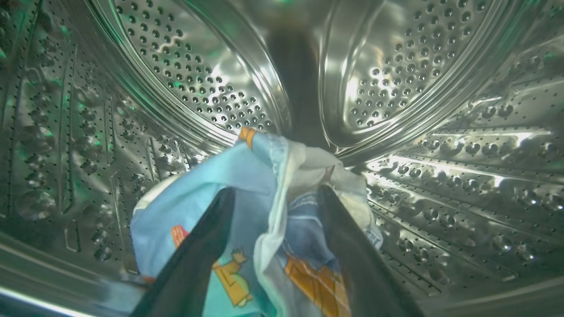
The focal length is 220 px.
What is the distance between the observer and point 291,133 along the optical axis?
0.309m

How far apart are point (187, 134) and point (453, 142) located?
0.339m

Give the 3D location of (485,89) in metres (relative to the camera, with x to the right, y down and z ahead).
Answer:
(0.215, -0.069, 0.218)

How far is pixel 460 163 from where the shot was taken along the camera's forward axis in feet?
0.752

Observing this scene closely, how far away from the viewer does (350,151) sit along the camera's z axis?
312mm

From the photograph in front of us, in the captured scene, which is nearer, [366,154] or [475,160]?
[475,160]

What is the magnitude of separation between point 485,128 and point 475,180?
56 mm

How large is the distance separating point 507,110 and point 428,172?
3.75 inches

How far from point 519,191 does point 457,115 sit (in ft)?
0.329

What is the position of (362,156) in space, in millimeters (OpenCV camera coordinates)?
(116, 3, 309)

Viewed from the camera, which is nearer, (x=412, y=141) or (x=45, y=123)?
(x=45, y=123)

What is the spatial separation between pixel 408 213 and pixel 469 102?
140mm

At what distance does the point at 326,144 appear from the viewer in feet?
1.020

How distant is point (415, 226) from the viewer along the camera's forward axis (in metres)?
0.229

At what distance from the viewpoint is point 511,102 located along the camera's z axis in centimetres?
19.8

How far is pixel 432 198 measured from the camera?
23.6 centimetres

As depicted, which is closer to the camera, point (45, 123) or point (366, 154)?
point (45, 123)

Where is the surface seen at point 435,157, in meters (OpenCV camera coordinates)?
(0.182, 0.003, 0.251)

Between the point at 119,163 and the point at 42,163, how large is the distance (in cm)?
6.5

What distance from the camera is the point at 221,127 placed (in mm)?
313

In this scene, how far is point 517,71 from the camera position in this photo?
0.194 m
